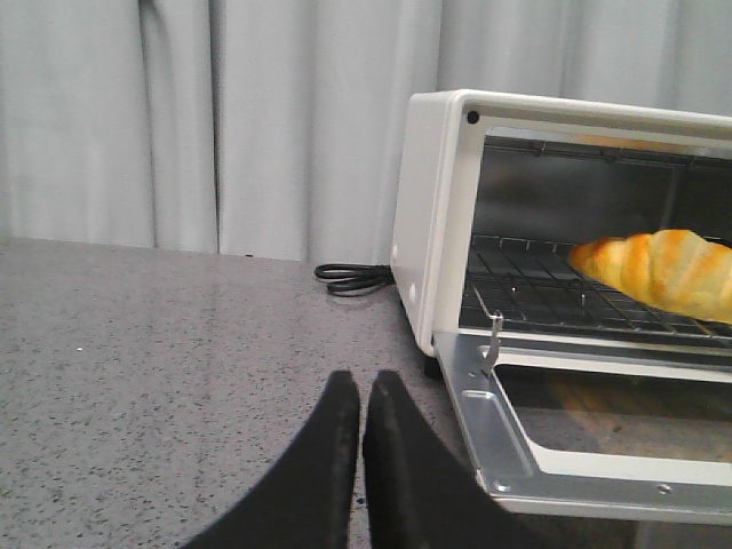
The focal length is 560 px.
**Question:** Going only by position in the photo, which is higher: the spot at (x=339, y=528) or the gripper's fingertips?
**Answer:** the gripper's fingertips

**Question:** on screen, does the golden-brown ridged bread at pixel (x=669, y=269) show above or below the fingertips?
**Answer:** above

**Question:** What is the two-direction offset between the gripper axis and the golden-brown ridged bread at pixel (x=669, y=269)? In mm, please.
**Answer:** 196 millimeters to the right, 65 millimeters down

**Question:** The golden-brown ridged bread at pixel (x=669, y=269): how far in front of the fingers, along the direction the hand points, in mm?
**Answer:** 234 millimeters

